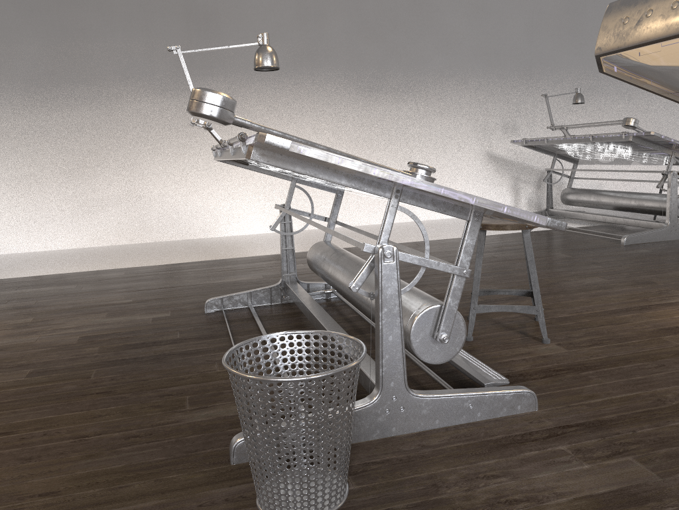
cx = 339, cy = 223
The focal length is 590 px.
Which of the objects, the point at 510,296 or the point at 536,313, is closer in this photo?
the point at 536,313

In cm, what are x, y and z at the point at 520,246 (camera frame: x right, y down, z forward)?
(154, 19, 502)

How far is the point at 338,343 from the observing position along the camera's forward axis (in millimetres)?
1574

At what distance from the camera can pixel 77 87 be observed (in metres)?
6.04

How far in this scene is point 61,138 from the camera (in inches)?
238

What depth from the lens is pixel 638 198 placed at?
544cm

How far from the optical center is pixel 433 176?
7.17 metres

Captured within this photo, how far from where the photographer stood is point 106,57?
608 cm

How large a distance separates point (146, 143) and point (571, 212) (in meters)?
4.55

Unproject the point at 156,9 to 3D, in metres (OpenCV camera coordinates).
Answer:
(-1.92, -2.25, 6.16)

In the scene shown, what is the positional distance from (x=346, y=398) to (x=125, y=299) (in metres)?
2.71

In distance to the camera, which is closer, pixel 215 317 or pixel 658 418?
pixel 658 418

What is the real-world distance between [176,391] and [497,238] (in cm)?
397

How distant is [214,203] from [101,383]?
4314 mm

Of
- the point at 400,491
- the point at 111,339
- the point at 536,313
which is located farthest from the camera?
the point at 111,339

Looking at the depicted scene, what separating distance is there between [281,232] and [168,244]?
10.6 ft

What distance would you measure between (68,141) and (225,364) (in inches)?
215

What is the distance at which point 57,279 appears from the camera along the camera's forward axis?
447 centimetres

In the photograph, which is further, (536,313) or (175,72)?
(175,72)

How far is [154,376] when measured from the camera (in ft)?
7.71

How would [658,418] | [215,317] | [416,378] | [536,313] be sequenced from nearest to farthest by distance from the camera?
[658,418]
[416,378]
[536,313]
[215,317]

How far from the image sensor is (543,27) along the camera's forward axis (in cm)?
735

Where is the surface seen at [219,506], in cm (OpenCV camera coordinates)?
(-30, 70, 145)
